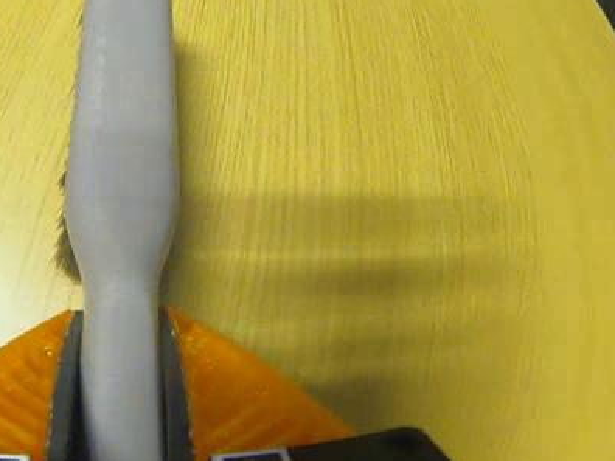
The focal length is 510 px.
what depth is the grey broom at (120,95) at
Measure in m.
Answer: 0.128 m
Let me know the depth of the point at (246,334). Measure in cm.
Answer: 17.7 cm
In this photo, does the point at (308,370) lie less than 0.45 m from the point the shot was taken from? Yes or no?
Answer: Yes
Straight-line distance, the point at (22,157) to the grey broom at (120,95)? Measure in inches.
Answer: 2.7 in
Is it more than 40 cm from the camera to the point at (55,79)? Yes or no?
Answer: No
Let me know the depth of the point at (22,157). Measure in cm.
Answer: 16.6 cm
